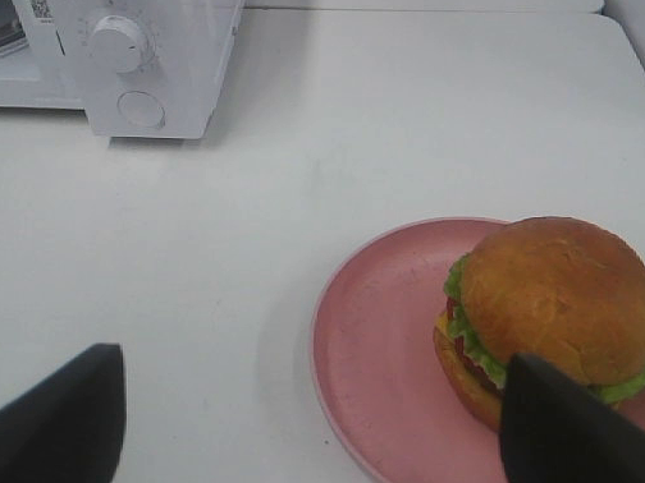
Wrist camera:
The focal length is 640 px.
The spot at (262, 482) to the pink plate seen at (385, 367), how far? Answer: approximately 93 mm
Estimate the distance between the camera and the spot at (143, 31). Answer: approximately 446 mm
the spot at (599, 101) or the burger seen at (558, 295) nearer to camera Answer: the burger seen at (558, 295)
